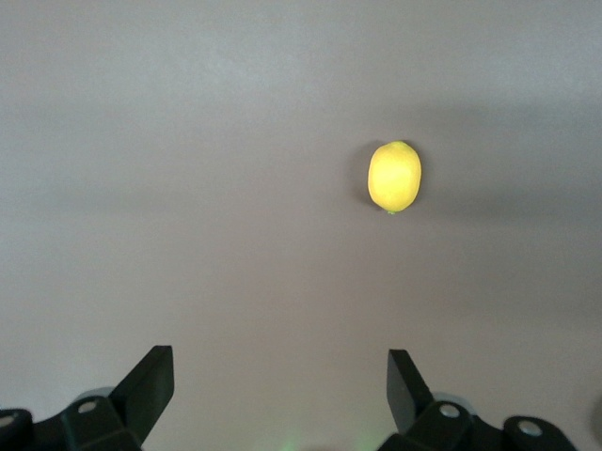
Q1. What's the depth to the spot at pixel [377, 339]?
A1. Maybe 57.2 centimeters.

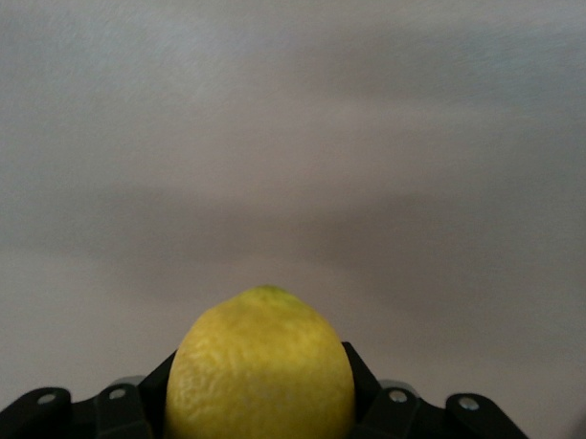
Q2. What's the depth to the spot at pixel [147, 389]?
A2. Maybe 11.1 centimeters.

